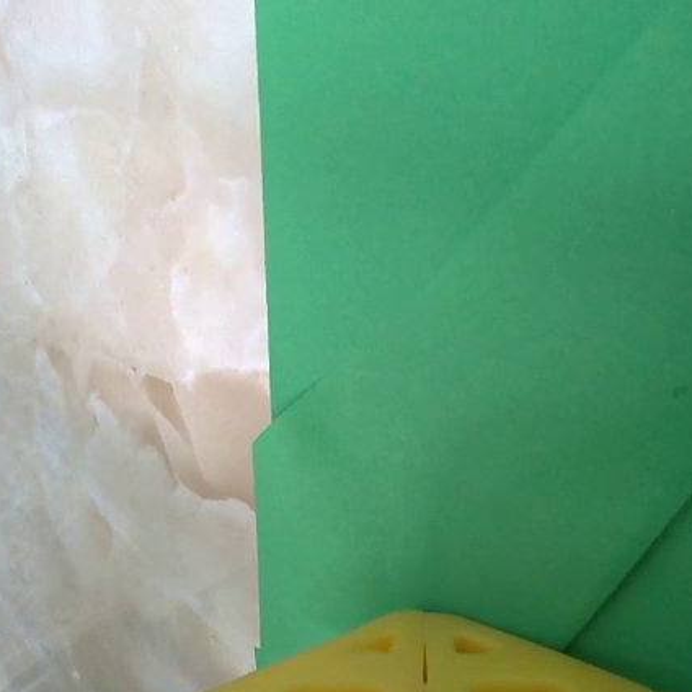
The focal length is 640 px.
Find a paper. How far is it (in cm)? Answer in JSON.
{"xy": [487, 461], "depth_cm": 7.8}
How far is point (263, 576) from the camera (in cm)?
10.9
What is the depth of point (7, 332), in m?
0.15
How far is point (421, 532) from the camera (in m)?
0.09
